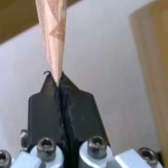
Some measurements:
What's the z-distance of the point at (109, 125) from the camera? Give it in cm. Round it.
97 cm.
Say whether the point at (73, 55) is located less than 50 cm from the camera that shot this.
No.
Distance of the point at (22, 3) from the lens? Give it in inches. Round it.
25 in.
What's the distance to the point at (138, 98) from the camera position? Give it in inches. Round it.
37 in.
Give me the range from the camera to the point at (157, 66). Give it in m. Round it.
0.51 m.
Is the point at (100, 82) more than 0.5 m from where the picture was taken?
Yes.
